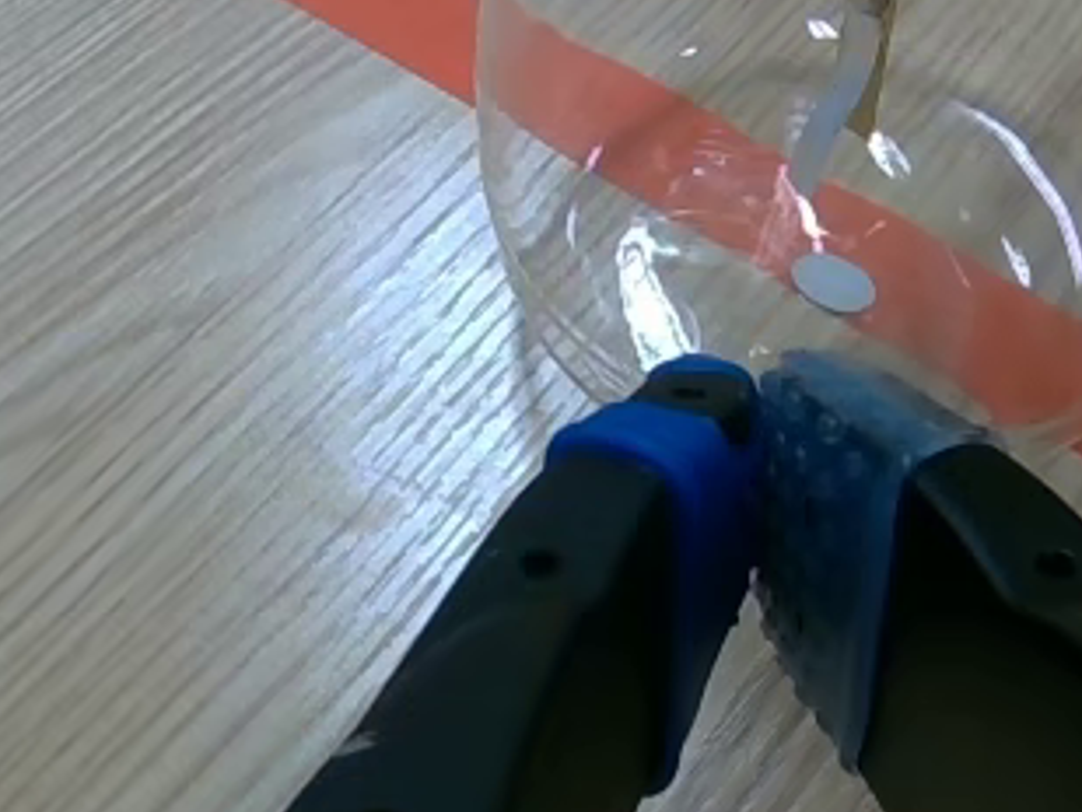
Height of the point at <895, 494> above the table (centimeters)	5.4
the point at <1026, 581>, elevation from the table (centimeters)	6.3
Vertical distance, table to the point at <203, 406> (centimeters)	0.0
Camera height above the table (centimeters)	16.0
